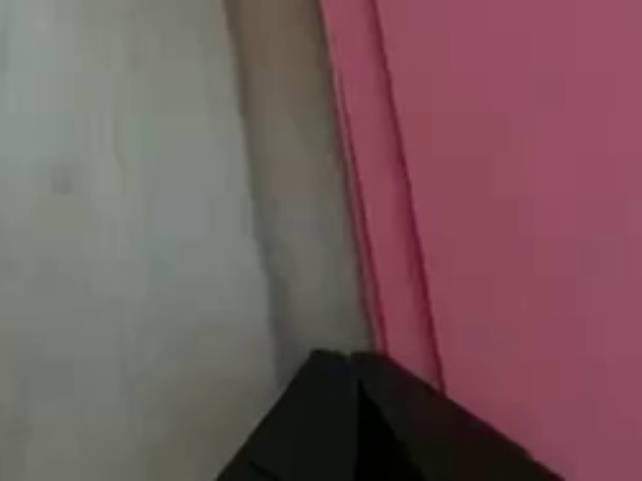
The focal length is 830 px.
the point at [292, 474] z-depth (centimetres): 6.9
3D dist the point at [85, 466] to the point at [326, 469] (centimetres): 4.3
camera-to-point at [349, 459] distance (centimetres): 7.4
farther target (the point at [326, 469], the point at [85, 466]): point at [85, 466]
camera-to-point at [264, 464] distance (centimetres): 7.1
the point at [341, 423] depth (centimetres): 8.1
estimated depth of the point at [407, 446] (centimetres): 7.7
